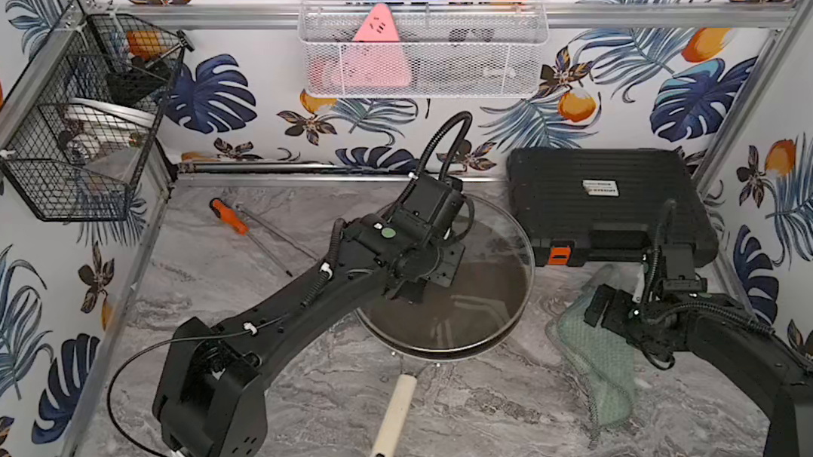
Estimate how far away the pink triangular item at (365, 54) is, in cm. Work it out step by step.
Actual span: about 10.6 cm
Endpoints: (365, 19), (365, 88)
Apparent span = 88 - 19 = 69 px
Focal length: about 560 px
Depth = focal length * actual span / apparent span = 560 * 10.6 / 69 = 86.0 cm
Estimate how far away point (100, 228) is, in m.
1.041
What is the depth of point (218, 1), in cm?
94.2
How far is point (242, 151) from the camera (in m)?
1.273
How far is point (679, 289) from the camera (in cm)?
73.2
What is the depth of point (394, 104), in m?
1.117
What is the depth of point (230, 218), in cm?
115.9
